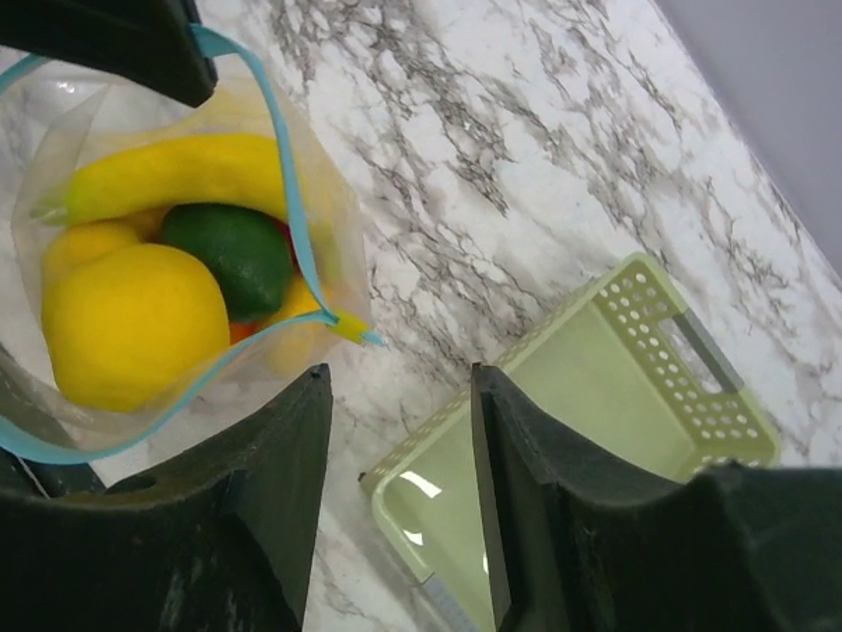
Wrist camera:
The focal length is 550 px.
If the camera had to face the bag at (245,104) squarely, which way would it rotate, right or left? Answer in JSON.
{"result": "left"}
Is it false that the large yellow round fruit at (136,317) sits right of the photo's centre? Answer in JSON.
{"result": "yes"}
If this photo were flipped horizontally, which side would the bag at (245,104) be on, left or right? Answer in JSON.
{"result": "right"}
